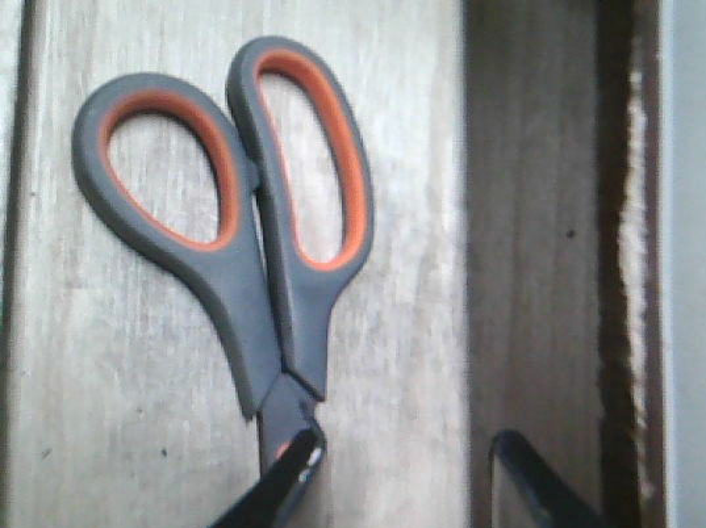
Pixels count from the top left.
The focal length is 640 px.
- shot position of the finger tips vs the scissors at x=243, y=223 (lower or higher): Lower.
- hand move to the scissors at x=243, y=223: Left: 5 centimetres / up: 3 centimetres / forward: 8 centimetres.
